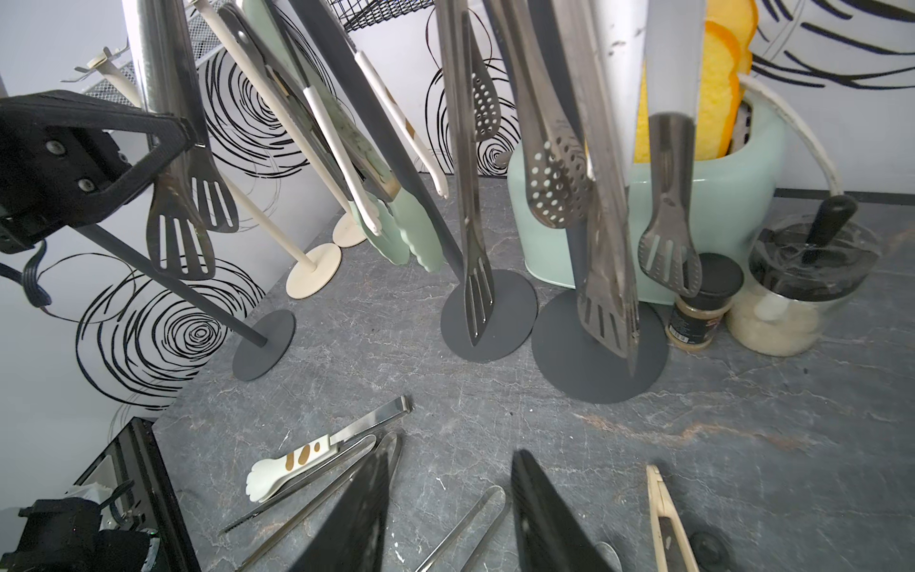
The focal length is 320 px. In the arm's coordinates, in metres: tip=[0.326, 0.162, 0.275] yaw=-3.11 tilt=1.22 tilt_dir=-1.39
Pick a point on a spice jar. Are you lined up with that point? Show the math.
Spice jar: pixel (697, 314)
Spot straight below the gripper: (563, 548)
Offset right in the image ~ 0.154 m
Offset up in the image ~ 0.141 m
Image right, in the arm's axes = (cos(yaw), sin(yaw)) = (cos(-3.11), sin(-3.11)) = (-1.000, -0.032)
Image up, in the arm's axes = (-sin(yaw), cos(yaw)) = (0.032, -1.000)
Move = offset right * image right + offset up * image up = 0.154 * (-1.000, -0.032) + 0.141 * (0.032, -1.000) = (-0.149, -0.146) m
New position = tip + move = (0.326, 0.162) + (-0.149, -0.146) = (0.177, 0.016) m
Length of the move = sqrt((-0.149)**2 + (-0.146)**2) = 0.209 m
Lined up (within 0.02 m)? 0.209 >= 0.02, so no
